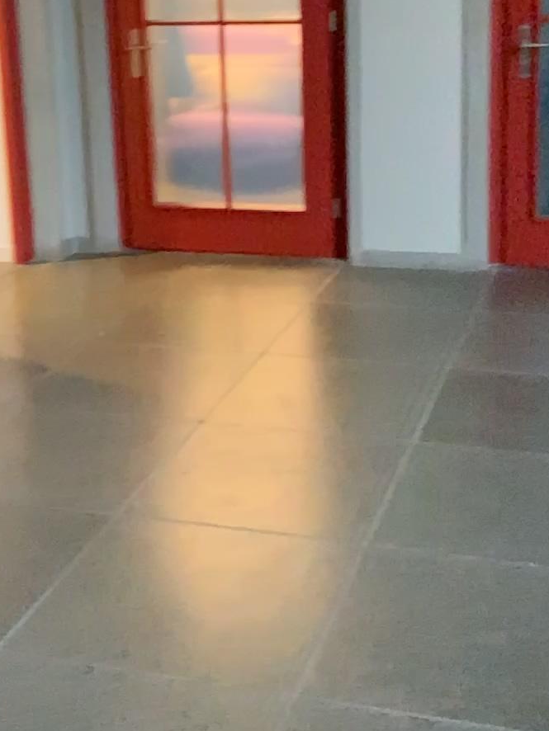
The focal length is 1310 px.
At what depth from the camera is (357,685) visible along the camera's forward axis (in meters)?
2.83

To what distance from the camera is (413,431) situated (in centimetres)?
409

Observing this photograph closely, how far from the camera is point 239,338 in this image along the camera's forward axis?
16.2 feet

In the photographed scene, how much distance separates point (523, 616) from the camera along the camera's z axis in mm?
3067

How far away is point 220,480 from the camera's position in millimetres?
3779

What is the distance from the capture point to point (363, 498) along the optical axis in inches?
144

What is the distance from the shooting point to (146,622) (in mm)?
3077
